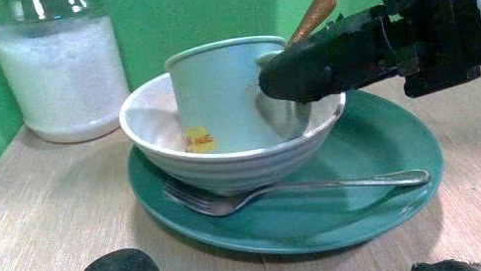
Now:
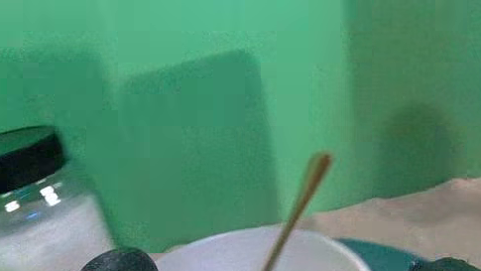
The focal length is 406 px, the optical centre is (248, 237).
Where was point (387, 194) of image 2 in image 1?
hidden
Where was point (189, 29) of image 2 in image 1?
out of view
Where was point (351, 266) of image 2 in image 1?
hidden
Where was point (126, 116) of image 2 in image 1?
out of view
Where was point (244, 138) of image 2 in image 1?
out of view
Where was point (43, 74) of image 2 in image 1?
out of view
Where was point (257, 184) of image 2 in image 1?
[259, 30]
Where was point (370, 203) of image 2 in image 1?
hidden
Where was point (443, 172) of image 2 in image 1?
hidden
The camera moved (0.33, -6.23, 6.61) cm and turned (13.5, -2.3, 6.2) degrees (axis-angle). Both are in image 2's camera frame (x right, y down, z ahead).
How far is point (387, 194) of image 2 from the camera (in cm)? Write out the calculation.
In image 1: hidden, so can't triangulate
Depth ≈ 43.0 cm
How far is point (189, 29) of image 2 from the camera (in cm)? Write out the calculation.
In image 1: out of view, so can't triangulate
Depth ≈ 33.6 cm
